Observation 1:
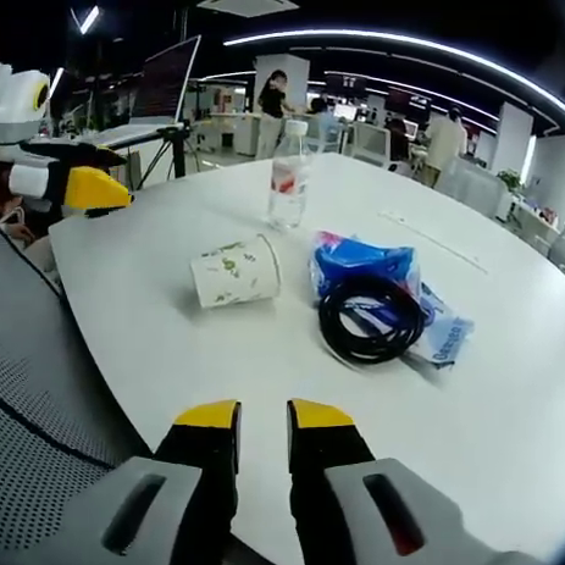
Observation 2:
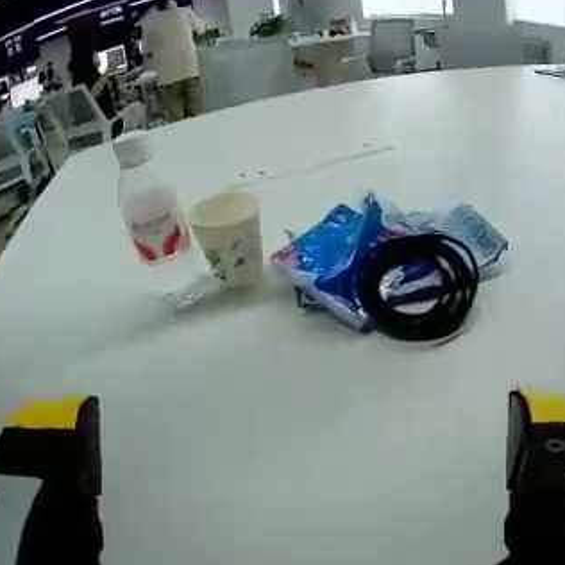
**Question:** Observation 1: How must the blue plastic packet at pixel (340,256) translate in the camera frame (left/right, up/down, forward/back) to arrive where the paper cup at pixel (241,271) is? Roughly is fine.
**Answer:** Left 0.11 m; down 0.02 m; back 0.05 m.

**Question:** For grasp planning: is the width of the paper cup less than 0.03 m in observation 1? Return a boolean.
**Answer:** False

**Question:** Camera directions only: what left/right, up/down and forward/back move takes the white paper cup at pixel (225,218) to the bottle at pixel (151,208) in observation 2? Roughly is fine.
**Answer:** Left 0.06 m; up 0.01 m; back 0.06 m.

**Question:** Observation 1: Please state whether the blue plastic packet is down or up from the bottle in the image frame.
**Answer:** Down.

